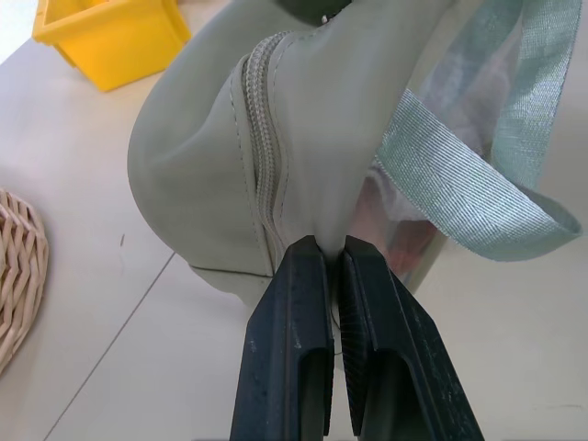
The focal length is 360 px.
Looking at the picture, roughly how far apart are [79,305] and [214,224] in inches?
7.75

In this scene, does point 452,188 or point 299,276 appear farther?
point 452,188

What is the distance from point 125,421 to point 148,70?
31.4 cm

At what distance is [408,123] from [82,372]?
0.25 m

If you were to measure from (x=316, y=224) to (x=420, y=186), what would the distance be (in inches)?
1.37

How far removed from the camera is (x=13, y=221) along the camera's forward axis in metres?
0.26

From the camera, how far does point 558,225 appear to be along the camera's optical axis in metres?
0.10

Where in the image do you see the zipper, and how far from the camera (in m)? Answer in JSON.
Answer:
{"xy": [266, 138], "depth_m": 0.093}

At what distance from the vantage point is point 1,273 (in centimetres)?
23.2

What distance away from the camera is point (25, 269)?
0.25 metres

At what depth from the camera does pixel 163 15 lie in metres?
0.32

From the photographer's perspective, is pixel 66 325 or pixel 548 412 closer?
pixel 548 412

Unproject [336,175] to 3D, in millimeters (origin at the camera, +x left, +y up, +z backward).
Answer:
(-9, 10, -80)

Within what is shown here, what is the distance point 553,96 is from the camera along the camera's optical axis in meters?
0.15

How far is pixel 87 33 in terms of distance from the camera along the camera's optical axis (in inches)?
12.50

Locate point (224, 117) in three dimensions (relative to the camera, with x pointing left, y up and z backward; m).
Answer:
(0.018, 0.028, -0.095)

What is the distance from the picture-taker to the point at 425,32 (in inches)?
3.30

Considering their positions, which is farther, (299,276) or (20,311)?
(20,311)
